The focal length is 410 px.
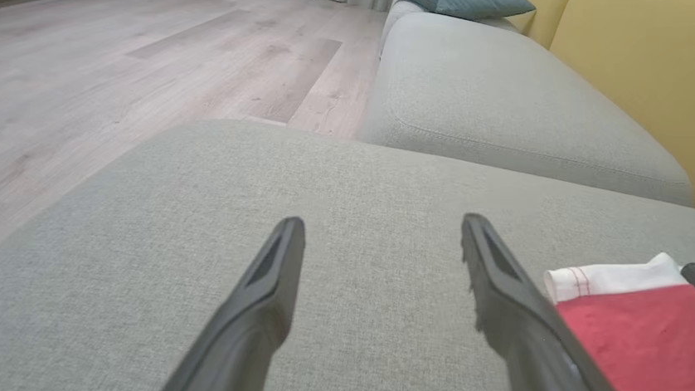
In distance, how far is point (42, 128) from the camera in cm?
107.9

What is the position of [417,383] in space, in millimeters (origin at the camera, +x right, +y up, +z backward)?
(37, -100, -213)

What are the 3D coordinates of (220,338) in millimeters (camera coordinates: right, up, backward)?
(-22, -25, -72)

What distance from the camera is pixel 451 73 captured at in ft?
2.559

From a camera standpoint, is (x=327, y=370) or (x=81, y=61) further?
(x=81, y=61)

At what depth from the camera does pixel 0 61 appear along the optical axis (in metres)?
1.384

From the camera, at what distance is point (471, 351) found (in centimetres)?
23.0

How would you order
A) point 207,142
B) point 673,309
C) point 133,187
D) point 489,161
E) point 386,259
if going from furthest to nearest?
point 489,161
point 207,142
point 133,187
point 386,259
point 673,309

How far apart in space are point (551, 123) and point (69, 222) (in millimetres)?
661

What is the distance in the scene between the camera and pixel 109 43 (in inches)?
66.44

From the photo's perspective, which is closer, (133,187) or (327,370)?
(327,370)

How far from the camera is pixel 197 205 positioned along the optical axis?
0.321 meters

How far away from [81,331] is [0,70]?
1.543m

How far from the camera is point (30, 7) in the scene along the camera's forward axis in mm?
1945

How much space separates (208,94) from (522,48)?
1024 millimetres

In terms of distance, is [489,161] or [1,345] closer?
[1,345]

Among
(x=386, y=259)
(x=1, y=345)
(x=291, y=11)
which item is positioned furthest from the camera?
(x=291, y=11)

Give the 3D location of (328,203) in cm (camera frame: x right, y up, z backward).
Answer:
(-1.5, -0.7, -33.7)

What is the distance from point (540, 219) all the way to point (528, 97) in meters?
0.444

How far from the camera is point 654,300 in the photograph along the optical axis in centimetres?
18.8

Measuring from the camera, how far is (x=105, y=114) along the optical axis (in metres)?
1.192

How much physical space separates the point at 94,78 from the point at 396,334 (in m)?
1.506

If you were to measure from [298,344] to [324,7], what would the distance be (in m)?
3.364
